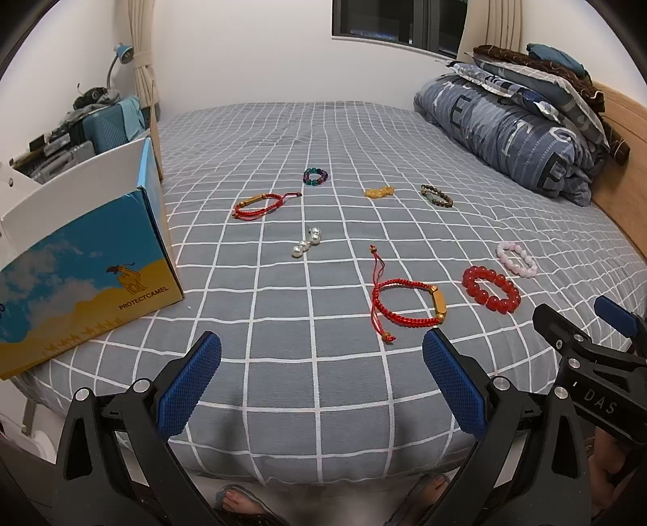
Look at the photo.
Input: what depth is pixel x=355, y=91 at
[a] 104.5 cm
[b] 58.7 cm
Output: a
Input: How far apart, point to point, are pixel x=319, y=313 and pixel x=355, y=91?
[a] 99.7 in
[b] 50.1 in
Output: b
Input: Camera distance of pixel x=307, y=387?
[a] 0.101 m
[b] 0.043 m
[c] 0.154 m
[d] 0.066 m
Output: c
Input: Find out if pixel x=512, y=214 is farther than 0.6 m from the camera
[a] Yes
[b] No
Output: b
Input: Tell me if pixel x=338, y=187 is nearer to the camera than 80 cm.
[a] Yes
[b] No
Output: a
